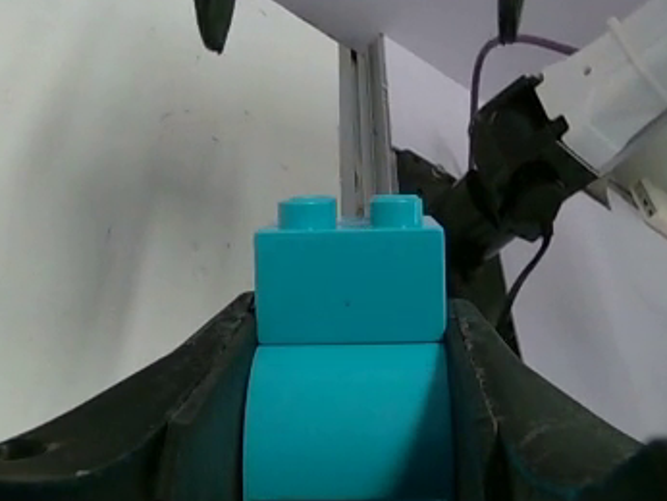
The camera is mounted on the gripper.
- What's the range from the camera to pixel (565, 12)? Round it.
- 0.76 meters
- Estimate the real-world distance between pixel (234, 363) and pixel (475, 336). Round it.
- 0.04 meters
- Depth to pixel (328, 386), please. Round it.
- 0.12 meters
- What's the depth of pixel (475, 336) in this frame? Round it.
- 0.12 meters
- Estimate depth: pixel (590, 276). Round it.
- 0.77 meters
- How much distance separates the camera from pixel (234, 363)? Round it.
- 0.11 meters
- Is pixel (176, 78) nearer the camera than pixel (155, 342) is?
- Nope
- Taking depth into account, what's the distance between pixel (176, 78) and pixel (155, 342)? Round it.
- 0.22 meters
